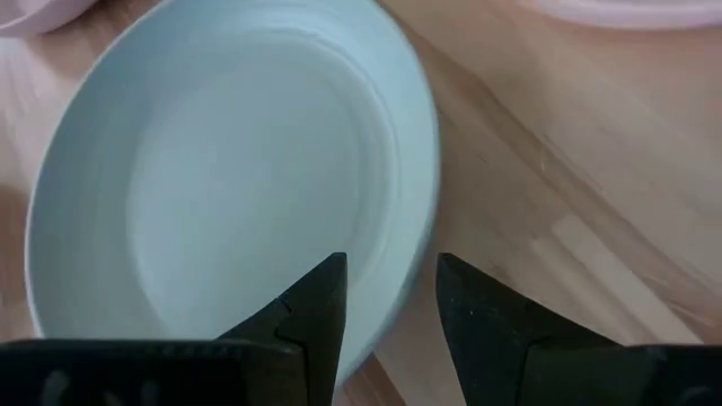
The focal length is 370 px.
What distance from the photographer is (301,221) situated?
0.158m

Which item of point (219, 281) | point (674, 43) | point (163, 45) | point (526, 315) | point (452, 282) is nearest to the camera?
point (526, 315)

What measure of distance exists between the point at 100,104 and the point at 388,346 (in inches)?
7.35

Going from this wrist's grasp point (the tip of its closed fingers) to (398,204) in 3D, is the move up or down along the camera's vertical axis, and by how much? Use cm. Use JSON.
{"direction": "up", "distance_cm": 2.0}

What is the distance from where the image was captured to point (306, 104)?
16.9 cm

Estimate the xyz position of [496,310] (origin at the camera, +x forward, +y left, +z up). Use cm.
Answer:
(7.0, -2.6, -2.0)

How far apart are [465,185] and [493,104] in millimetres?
35

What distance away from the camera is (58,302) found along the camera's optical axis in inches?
6.60

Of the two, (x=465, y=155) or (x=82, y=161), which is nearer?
(x=465, y=155)

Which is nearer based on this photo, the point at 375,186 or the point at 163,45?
the point at 375,186

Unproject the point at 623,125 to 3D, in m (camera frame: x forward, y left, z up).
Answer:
(0.127, -0.091, 0.028)

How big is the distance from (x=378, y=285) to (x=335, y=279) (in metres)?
0.054

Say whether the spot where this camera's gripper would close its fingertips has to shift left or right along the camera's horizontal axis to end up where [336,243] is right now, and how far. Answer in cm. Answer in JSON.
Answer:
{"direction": "left", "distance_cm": 2.1}

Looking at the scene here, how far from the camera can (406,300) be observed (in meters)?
0.137

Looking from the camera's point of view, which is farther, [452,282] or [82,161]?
[82,161]

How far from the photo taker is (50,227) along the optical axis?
6.96 inches

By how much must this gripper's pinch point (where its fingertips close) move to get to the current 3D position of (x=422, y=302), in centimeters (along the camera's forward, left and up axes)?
(2.6, -1.2, -1.7)

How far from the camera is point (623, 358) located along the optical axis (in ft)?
0.135

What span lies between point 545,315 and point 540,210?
7.1 cm

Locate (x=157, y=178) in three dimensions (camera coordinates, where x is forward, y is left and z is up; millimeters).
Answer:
(188, 107, 14)

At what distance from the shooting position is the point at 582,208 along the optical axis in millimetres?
125

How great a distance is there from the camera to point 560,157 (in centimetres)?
13.1

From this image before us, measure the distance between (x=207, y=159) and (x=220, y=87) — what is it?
0.126 feet

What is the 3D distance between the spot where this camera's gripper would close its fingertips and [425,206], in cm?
3.0

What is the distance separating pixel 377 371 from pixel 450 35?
14.0 centimetres

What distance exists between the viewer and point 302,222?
0.516ft

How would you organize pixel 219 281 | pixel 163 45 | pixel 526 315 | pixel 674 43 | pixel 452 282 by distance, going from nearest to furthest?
pixel 526 315 < pixel 452 282 < pixel 674 43 < pixel 219 281 < pixel 163 45
